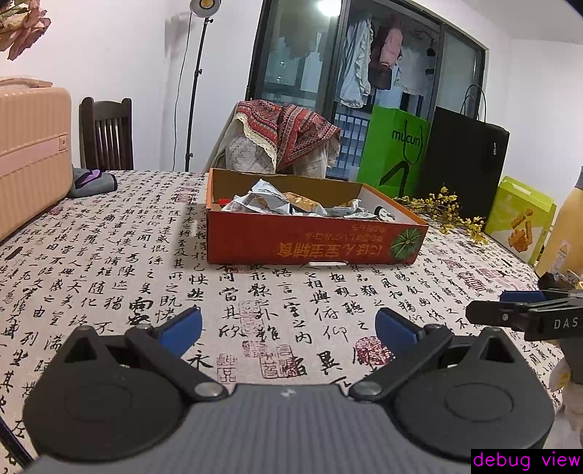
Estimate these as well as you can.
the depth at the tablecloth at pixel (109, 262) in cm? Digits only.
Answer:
28.5
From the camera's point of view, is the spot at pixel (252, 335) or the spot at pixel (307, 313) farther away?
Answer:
spot at pixel (307, 313)
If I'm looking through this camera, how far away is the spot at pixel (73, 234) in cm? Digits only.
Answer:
32.6
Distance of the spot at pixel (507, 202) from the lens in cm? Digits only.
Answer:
60.9
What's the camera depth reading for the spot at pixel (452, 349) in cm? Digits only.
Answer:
8.1
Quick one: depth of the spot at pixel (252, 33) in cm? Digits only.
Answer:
155.1
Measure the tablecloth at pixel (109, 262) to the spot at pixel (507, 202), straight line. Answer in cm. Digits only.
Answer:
93.7
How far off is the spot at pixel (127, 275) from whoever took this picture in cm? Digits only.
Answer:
27.3
